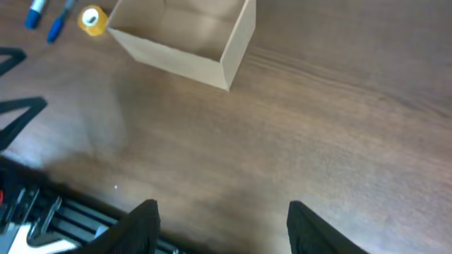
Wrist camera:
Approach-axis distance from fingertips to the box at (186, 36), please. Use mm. Approx. 400 mm
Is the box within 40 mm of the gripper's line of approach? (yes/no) No
